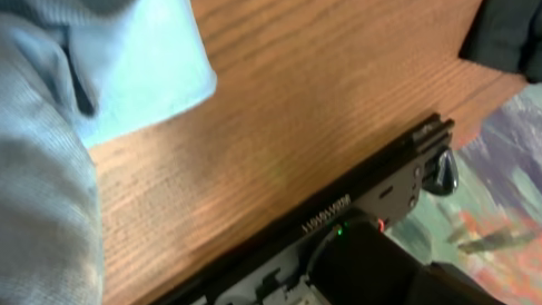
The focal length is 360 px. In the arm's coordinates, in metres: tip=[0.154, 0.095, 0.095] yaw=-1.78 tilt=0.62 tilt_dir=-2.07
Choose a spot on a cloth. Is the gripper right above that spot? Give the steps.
Cloth: at (540, 10)
Where the gripper would land: (121, 132)
Error right in the picture ≈ 0.358 m
Error up in the picture ≈ 0.010 m
Picture right, in the arm's axes = (cos(yaw), sin(yaw)) = (cos(-1.78), sin(-1.78)) = (-0.208, -0.978)
Picture up, in the arm's axes = (-sin(yaw), cos(yaw)) = (0.978, -0.208)
Move = error right × picture right + error up × picture up = 0.358 × (-0.208, -0.978) + 0.010 × (0.978, -0.208) = (-0.065, -0.352) m
Goal = tip + move = (0.154, 0.095) + (-0.065, -0.352) = (0.089, -0.257) m
Distance to move = √((-0.065)² + (-0.352)²) = 0.358 m
Lined up (within 0.02 m)? 0.358 ≥ 0.02, so no
